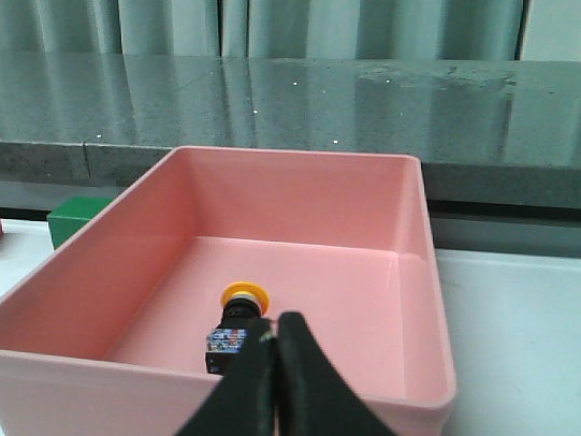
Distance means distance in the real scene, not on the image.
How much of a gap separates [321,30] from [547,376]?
857 mm

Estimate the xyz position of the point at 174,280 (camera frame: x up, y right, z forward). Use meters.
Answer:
(-0.057, -0.106, 0.479)

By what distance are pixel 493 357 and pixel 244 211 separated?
0.872ft

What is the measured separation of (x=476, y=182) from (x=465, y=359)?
7.16 inches

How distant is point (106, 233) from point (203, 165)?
159 millimetres

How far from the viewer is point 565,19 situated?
98.5 centimetres

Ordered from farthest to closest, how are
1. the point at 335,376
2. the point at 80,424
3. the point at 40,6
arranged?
1. the point at 40,6
2. the point at 80,424
3. the point at 335,376

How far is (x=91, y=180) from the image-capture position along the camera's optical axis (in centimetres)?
57.6

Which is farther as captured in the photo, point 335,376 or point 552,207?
point 552,207

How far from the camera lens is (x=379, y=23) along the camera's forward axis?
41.66 inches

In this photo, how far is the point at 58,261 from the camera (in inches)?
13.09

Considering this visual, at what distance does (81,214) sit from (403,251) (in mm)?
310

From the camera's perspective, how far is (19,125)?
2.025 feet

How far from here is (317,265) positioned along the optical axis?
19.90 inches

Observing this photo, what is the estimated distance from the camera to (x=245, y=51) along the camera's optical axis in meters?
1.091

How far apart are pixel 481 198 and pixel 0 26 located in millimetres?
1136

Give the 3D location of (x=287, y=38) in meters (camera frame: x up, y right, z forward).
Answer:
(0.373, -0.007, 1.094)

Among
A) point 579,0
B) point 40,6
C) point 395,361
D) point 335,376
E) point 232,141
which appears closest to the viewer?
point 335,376

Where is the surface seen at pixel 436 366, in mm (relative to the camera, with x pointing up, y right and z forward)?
(-73, 71, 264)

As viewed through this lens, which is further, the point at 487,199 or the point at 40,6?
the point at 40,6

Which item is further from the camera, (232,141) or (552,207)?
(232,141)

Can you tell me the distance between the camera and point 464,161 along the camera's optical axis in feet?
1.673

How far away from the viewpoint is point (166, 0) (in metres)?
1.094
